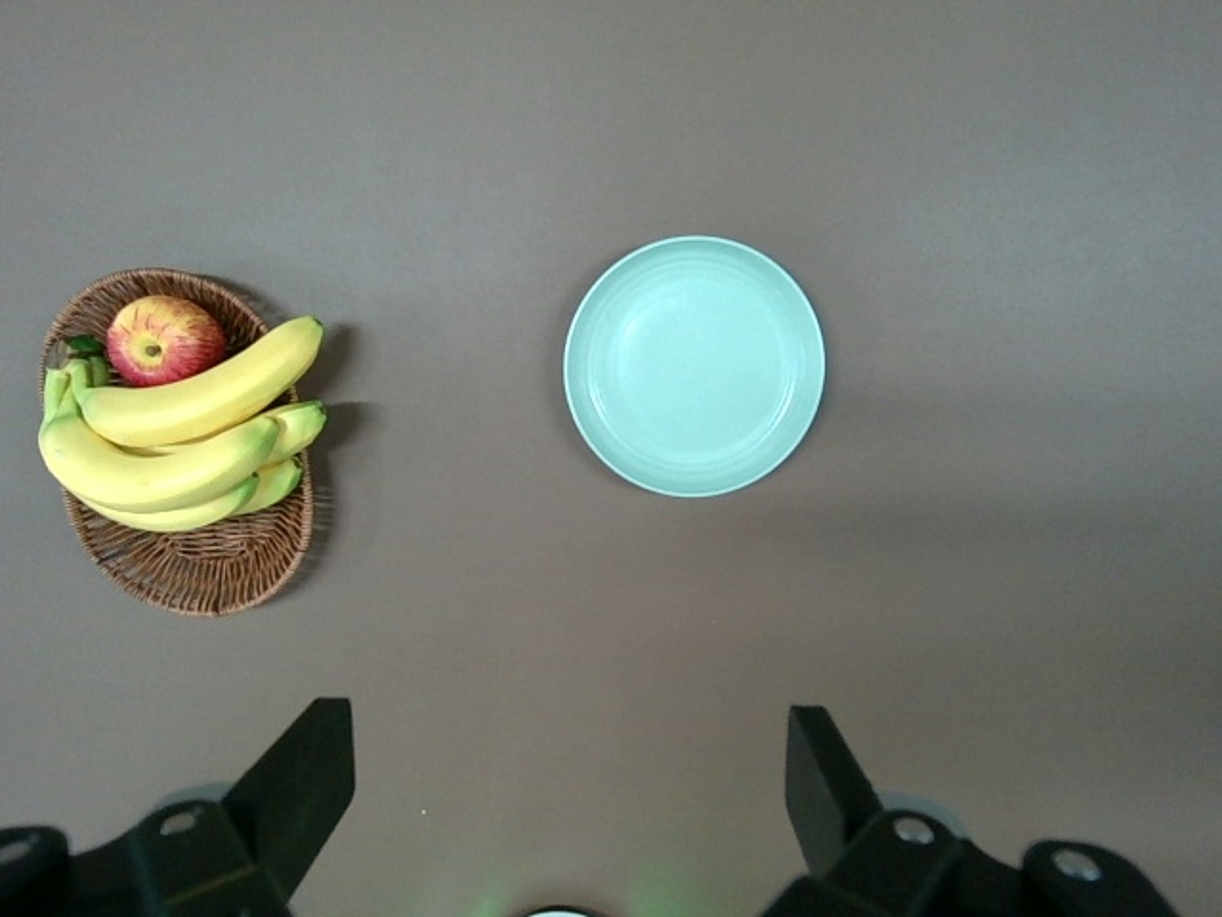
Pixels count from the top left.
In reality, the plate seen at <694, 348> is 199 mm wide.
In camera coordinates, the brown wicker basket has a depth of 625 mm.
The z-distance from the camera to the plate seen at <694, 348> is 585 mm.
